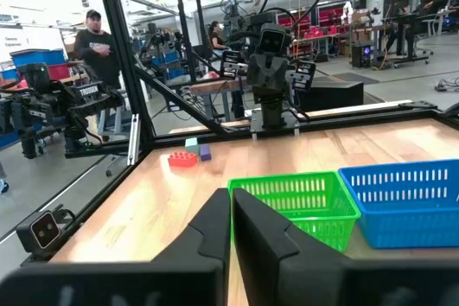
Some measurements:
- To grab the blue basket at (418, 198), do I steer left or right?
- Right, no doubt.
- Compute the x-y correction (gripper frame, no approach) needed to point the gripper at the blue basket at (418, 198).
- It's 276mm right and 134mm down in the gripper's frame.
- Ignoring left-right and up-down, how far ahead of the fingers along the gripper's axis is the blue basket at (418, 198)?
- The blue basket at (418, 198): 235mm.
